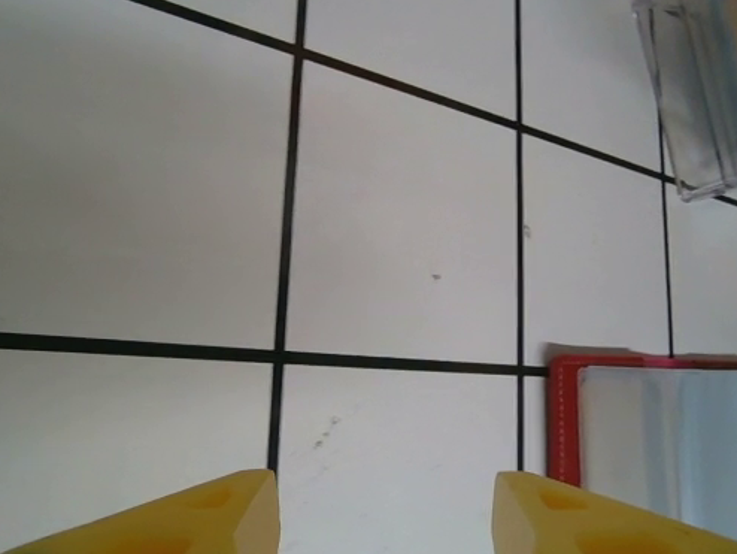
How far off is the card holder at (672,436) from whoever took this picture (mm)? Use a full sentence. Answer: Looking through the camera, the card holder at (672,436) is about 258 mm away.
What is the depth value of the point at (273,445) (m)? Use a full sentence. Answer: The z-distance from the camera to the point at (273,445) is 0.173 m.
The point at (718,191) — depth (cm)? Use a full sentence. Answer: In camera coordinates, the point at (718,191) has a depth of 30.3 cm.
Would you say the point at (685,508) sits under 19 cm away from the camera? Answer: nope
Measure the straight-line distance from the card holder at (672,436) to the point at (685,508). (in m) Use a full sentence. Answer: Measured in 3D, the distance from the card holder at (672,436) to the point at (685,508) is 0.032 m.
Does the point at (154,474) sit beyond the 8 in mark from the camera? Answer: nope
